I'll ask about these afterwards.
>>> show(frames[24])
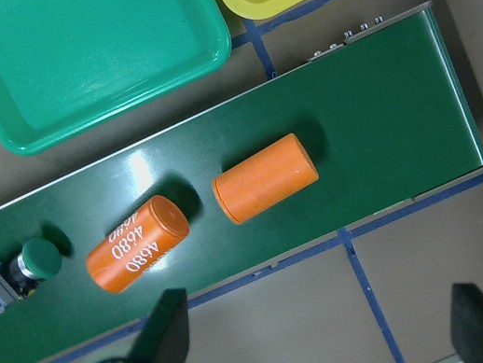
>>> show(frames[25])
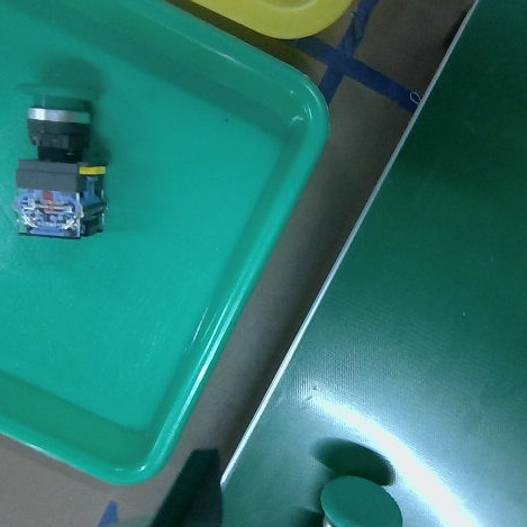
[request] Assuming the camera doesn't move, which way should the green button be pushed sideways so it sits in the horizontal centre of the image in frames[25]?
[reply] Left.
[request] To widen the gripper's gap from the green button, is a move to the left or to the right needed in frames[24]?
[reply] Right.
